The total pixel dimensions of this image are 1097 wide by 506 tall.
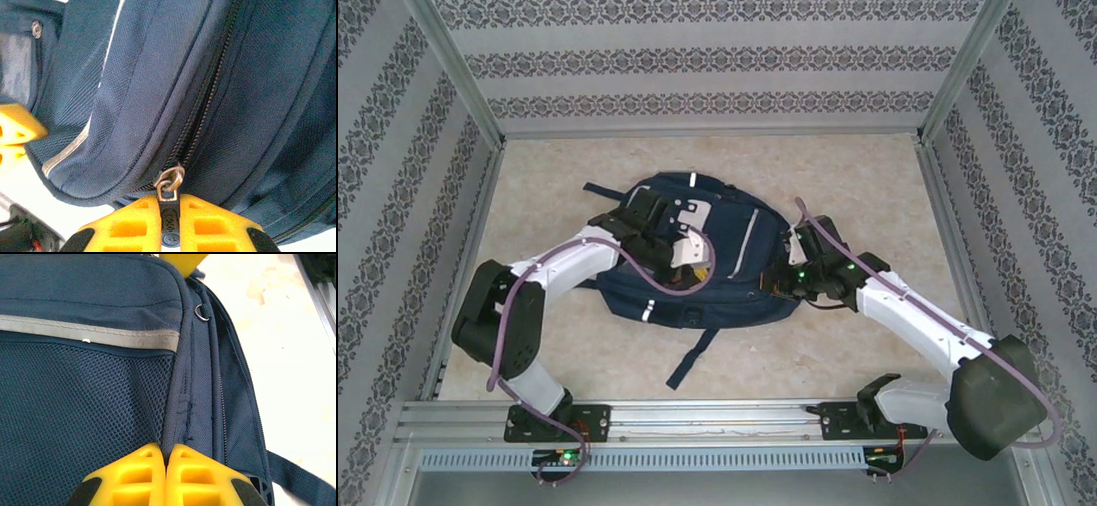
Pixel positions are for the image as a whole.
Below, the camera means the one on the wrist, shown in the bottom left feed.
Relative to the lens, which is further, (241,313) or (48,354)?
(241,313)

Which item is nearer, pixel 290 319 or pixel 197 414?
pixel 197 414

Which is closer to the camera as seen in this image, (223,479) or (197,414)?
(223,479)

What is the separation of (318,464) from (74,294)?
24.9 cm

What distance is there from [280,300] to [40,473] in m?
0.312

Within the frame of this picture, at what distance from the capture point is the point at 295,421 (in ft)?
0.687

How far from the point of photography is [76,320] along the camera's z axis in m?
0.114

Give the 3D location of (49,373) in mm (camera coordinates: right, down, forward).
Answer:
(-66, -5, 117)

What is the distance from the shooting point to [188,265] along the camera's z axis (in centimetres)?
12.2

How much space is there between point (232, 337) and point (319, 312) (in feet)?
0.567

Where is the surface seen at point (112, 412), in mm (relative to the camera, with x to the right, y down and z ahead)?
(-26, 15, 103)

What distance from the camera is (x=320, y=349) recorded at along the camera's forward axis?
0.243 meters

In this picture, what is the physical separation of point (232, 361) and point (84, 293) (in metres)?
0.122

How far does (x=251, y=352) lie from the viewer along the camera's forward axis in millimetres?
239

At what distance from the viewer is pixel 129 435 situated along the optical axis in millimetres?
98

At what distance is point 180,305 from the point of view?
101mm

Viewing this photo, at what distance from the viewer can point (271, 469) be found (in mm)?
187
